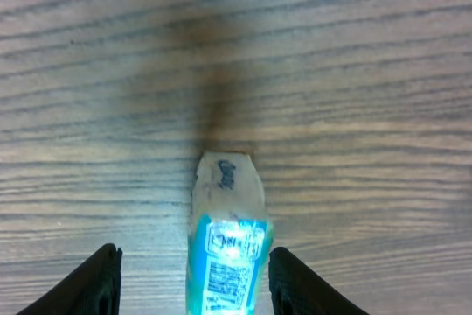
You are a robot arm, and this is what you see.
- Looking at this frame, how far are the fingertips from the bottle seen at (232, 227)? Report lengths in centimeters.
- about 2 centimeters
